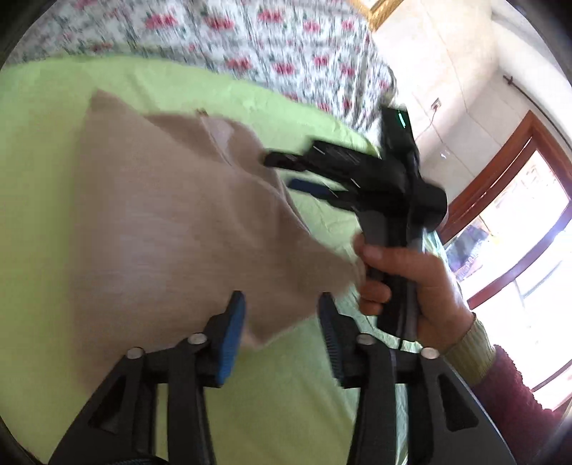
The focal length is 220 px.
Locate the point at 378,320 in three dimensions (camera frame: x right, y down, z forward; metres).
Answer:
(0.084, 0.070, 0.170)

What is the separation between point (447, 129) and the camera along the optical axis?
3.936 feet

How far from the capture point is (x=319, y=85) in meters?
0.48

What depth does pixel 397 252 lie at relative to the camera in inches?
5.88

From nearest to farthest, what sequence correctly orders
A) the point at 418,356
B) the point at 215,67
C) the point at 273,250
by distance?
the point at 418,356 → the point at 273,250 → the point at 215,67

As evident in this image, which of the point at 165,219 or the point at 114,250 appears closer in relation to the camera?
the point at 114,250

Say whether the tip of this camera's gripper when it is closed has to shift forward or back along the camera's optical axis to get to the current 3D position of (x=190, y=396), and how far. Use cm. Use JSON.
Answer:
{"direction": "back", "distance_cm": 8.4}

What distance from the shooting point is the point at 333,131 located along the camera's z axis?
583 mm

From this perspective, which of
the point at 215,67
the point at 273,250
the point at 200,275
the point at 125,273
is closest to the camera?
the point at 125,273

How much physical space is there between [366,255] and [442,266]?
0.07 meters

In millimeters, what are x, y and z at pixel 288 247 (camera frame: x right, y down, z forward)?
(6, 7, 193)

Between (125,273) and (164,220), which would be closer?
(125,273)

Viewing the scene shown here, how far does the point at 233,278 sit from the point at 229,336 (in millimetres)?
84

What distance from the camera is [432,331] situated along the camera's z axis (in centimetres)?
14.3

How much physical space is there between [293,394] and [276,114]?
514 millimetres

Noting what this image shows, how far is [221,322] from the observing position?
82mm

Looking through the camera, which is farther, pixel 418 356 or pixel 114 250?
pixel 114 250

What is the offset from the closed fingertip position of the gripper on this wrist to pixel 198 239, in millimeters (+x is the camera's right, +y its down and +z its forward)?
(-62, -35, 27)

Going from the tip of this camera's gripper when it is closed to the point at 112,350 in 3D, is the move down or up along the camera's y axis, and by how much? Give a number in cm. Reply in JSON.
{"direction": "down", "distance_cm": 3.0}

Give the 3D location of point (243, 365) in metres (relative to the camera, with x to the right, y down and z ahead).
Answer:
(-0.029, 0.095, 0.147)

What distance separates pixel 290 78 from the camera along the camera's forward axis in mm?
426

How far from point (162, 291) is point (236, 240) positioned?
0.07m

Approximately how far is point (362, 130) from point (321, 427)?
82.3cm

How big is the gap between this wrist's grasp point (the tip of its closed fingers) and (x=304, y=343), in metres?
0.08

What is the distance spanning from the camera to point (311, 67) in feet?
1.41

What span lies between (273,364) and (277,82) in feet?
1.75

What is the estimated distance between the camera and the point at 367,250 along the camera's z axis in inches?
6.26
